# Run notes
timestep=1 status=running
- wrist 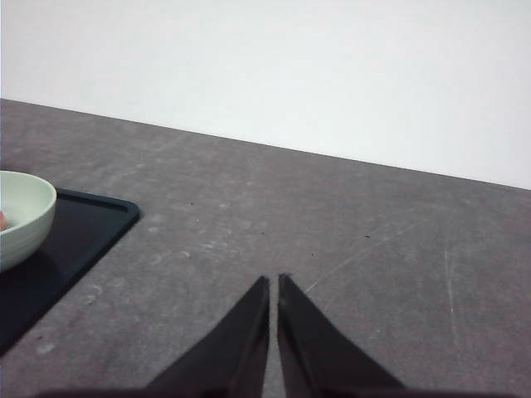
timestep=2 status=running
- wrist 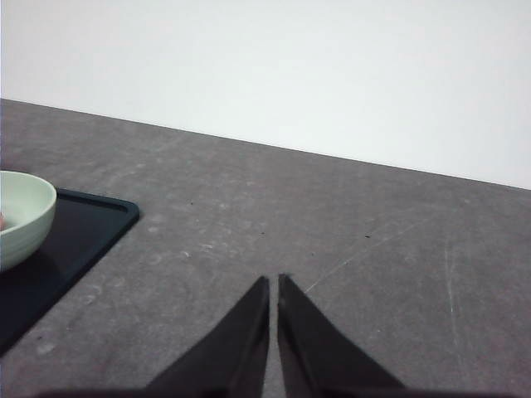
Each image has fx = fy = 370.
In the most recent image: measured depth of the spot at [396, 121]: 70 cm
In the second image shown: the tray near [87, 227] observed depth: 40 cm
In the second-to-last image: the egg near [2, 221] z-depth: 34 cm
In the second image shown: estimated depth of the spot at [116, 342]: 28 cm
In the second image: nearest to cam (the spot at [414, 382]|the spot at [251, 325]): the spot at [251, 325]
